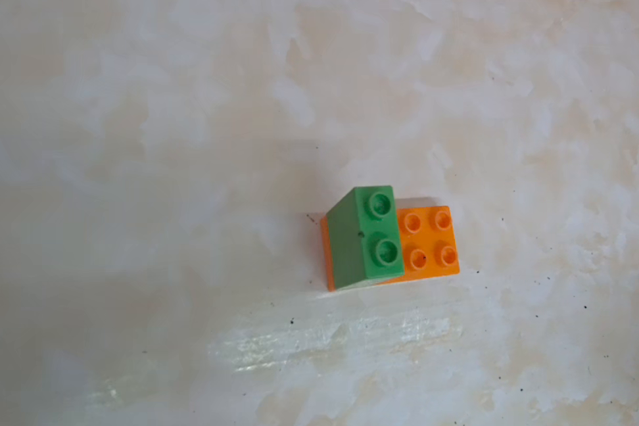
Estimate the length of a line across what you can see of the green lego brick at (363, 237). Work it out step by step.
True span ≈ 3.3 cm
Endpoints: (356, 187), (370, 284)
Span in the image = √((370 − 356)² + (284 − 187)²) = 98 px
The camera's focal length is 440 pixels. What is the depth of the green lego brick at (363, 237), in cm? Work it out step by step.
Depth = focal length × true span / span in the image = 440 × 3.3 / 98 = 14.8 cm
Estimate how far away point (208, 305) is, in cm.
17.8
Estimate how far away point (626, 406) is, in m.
0.245
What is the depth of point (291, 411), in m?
0.182
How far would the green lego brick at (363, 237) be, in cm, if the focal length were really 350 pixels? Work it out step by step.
Depth = focal length × true span / span in the image = 350 × 3.3 / 98 = 11.8 cm
